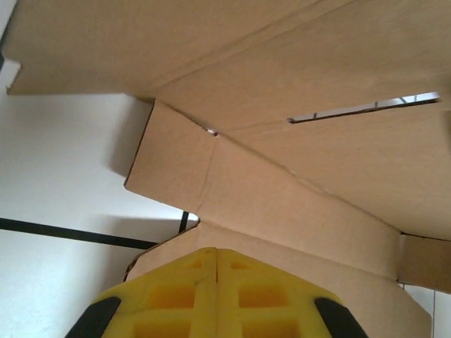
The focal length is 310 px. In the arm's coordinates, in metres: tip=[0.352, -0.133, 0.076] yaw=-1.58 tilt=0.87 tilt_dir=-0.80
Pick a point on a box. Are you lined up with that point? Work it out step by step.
Box: at (342, 197)
Going straight down, the gripper lands at: (123, 237)
Offset right in the image ≈ 0.185 m
Offset up in the image ≈ 0.014 m
Image right, in the arm's axes = (cos(yaw), sin(yaw)) = (cos(-1.58), sin(-1.58)) = (-0.009, -1.000)
Image up, in the arm's axes = (-sin(yaw), cos(yaw)) = (1.000, -0.009)
Move = offset right × image right + offset up × image up = 0.185 × (-0.009, -1.000) + 0.014 × (1.000, -0.009) = (0.012, -0.185) m
Goal = tip + move = (0.352, -0.133) + (0.012, -0.185) = (0.364, -0.318) m
Distance to move = √(0.012² + (-0.185)²) = 0.185 m
Lined up (within 0.02 m)? 0.185 ≥ 0.02, so no
